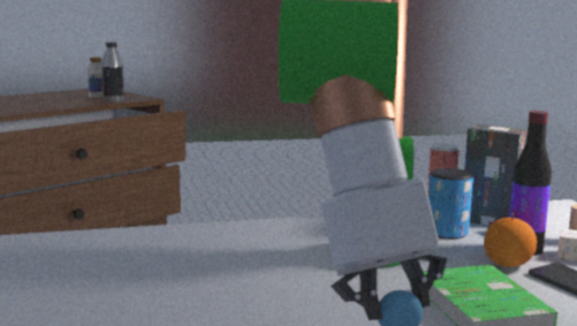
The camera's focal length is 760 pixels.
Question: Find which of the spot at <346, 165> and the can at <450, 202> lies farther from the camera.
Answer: The can at <450, 202>.

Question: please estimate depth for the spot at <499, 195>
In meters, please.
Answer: 1.33m.

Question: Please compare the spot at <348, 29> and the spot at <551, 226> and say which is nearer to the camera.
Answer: The spot at <348, 29>.

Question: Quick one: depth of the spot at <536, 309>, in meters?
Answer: 0.93m.

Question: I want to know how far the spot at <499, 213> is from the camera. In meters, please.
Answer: 1.34m.

